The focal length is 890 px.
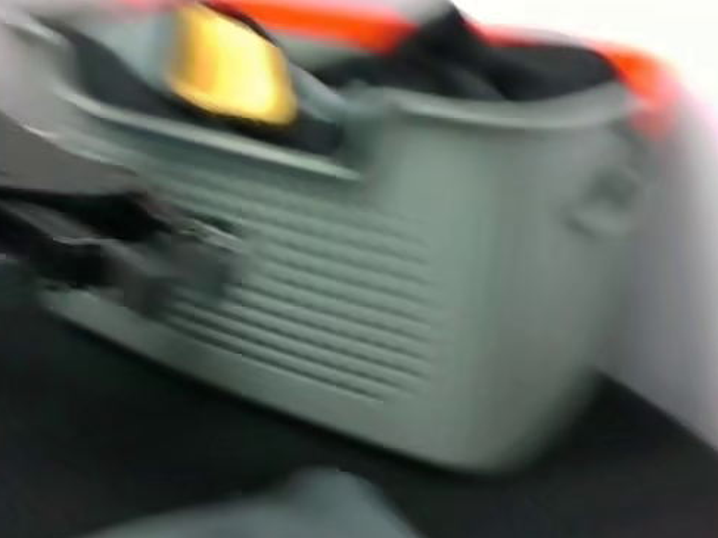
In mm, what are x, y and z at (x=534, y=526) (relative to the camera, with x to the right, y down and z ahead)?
(87, 129, 447)

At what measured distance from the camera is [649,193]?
593mm

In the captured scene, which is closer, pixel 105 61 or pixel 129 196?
pixel 129 196

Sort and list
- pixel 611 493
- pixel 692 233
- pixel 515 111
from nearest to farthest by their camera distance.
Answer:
pixel 515 111, pixel 611 493, pixel 692 233

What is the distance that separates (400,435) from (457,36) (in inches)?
9.04

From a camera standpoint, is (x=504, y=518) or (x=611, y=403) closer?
(x=504, y=518)

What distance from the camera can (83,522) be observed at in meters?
0.411

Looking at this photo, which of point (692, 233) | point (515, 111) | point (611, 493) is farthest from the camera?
point (692, 233)

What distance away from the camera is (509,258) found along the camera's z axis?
0.431 m

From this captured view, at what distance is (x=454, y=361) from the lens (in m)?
0.451

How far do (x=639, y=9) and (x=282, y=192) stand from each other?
290 mm

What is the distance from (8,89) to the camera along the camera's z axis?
53.7 centimetres

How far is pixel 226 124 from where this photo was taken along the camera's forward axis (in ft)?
1.573

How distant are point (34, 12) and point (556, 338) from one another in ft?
1.205

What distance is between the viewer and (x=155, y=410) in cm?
50.9

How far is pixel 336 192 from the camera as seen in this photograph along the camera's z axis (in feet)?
1.430

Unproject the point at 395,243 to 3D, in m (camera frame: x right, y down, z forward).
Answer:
(0.018, -0.012, 0.433)

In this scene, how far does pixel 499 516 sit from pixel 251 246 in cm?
18.9

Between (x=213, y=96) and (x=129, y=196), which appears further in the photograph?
(x=213, y=96)

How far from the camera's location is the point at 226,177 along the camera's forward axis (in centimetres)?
46.4

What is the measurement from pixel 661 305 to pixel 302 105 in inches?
11.08

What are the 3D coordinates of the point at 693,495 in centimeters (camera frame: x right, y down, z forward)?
(18.1, 12.3, 49.0)

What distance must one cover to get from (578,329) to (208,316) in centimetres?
22.1
